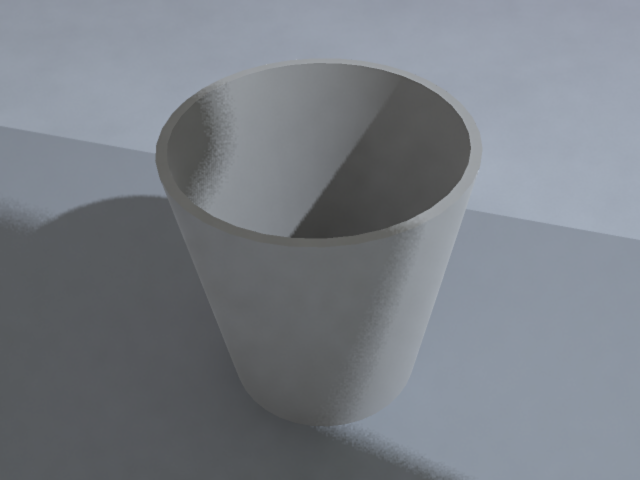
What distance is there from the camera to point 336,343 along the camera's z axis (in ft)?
0.699

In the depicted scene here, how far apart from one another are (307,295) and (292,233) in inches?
3.20

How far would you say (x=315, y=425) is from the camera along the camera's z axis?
0.250 meters

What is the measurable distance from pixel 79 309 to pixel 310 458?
0.348 feet

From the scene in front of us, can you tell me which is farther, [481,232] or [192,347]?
[481,232]

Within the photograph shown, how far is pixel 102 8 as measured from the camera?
1.559 ft

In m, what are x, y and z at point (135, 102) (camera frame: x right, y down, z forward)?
(-0.092, -0.068, 0.396)

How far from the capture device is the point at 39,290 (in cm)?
29.8

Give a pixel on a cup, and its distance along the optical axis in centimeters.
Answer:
[320, 181], 26.6 centimeters

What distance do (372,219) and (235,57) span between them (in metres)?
0.193

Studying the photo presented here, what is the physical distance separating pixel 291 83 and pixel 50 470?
0.455 ft

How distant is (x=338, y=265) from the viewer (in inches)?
7.36

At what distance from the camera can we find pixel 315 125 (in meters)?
0.255

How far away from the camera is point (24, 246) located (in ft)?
1.038

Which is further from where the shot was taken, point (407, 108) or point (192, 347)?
point (192, 347)

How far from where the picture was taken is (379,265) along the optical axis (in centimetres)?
19.1

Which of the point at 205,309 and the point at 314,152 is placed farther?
the point at 205,309

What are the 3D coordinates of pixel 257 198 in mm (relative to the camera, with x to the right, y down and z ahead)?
(-21, -14, 262)
